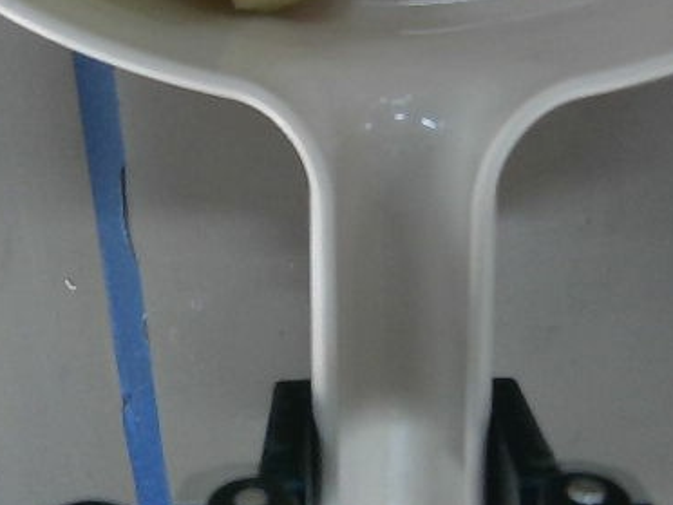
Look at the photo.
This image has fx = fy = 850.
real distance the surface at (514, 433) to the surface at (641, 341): 107 mm
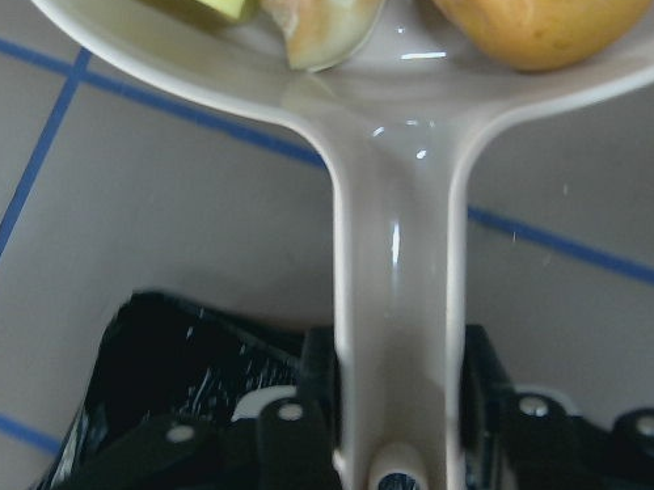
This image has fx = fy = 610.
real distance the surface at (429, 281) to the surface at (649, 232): 285 mm
